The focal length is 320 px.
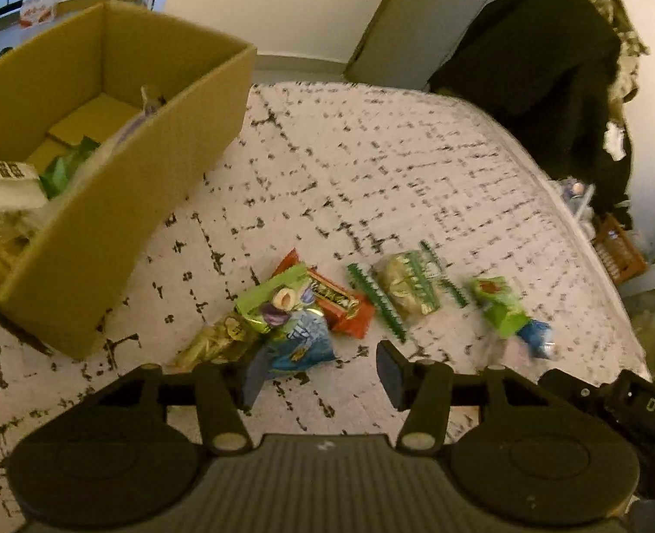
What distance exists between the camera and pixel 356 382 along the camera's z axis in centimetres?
17.7

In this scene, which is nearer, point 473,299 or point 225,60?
point 225,60

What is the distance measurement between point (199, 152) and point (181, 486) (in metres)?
0.173

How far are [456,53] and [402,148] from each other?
1.498 ft

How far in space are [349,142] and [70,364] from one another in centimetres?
28.8

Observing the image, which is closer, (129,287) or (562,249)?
(129,287)

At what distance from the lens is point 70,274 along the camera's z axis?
9.2cm

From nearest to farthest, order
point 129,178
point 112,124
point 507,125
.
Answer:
point 129,178
point 112,124
point 507,125

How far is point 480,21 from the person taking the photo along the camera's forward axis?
1.560ft

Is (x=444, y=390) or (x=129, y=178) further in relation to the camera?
(x=129, y=178)

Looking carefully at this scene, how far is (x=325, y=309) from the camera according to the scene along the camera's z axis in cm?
18.1

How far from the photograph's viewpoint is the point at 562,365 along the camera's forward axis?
9.61 inches

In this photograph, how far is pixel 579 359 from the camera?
26.0 centimetres

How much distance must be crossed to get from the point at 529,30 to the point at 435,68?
29.31 inches

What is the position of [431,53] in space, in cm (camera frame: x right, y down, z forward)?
(40.5, -82.6, 100.9)

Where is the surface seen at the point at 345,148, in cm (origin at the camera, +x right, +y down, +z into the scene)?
(1.7, -11.1, 29.0)

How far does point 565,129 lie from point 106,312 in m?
0.632

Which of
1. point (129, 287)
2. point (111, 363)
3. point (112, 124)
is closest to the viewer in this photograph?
point (111, 363)

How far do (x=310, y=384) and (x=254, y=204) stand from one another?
0.127 meters

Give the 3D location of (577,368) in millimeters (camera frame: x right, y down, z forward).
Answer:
(264, 106, 250)

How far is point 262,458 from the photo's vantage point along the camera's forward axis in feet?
0.176

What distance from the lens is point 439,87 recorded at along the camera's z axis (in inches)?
22.67

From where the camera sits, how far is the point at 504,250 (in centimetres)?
29.8
